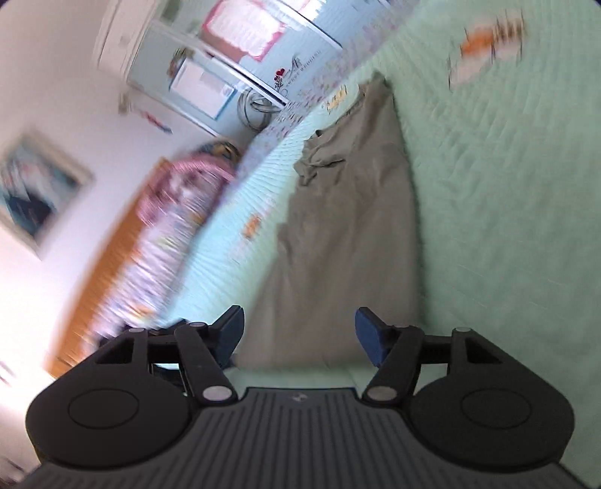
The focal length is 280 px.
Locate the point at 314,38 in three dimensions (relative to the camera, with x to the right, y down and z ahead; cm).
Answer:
(9.3, -157.0, 169.9)

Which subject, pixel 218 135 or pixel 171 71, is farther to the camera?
pixel 218 135

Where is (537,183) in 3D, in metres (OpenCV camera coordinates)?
(0.162, -0.043, 0.140)

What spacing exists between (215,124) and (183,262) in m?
1.764

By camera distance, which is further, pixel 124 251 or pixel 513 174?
pixel 124 251

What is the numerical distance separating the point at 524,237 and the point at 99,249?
1.905 meters

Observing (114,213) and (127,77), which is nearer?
(114,213)

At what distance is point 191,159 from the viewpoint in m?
1.484

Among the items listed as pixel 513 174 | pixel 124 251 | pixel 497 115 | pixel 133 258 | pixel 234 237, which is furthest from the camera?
pixel 124 251

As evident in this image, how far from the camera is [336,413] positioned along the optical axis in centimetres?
5.1

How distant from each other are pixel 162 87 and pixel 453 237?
2851 millimetres

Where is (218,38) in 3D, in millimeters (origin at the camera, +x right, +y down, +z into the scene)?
(-677, -1688, 1749)

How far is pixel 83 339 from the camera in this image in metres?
1.141

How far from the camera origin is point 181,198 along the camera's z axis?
4.406ft

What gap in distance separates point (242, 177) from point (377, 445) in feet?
4.095

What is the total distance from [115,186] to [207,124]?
1.142 m

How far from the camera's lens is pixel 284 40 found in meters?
1.740

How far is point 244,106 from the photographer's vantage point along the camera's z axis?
224.6 centimetres

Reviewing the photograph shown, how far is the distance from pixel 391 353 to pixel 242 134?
2715 millimetres

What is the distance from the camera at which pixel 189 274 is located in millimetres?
984

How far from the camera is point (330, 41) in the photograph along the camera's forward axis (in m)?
1.706

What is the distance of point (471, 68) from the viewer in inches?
10.34

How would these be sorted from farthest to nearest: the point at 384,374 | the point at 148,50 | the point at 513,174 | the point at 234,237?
the point at 148,50
the point at 234,237
the point at 513,174
the point at 384,374
